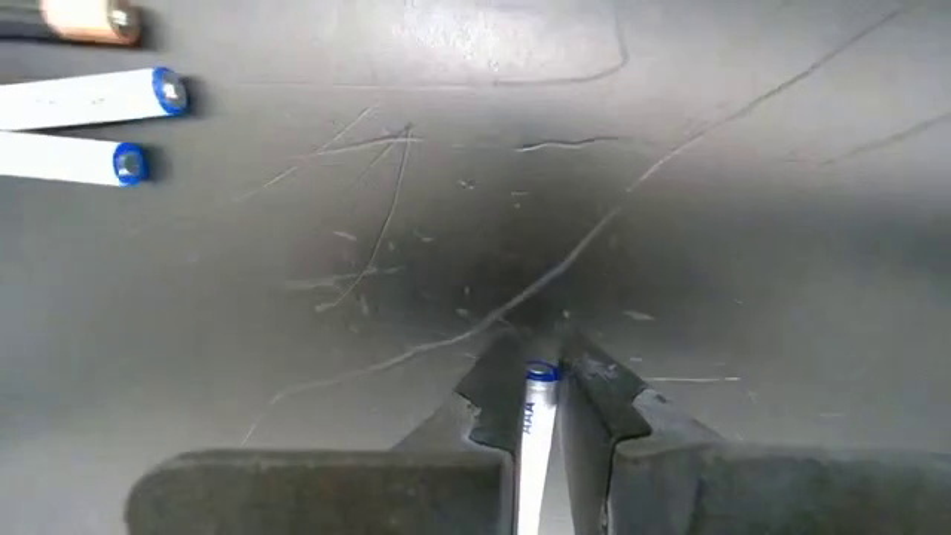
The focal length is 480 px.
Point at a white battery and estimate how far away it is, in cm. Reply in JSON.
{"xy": [130, 95], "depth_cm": 10.9}
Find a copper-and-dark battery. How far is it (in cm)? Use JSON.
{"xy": [83, 21], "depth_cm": 10.6}
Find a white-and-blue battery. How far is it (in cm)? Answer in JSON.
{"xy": [540, 403], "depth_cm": 12.2}
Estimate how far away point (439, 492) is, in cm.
3.4
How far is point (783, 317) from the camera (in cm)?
12.2
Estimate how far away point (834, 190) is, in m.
0.115
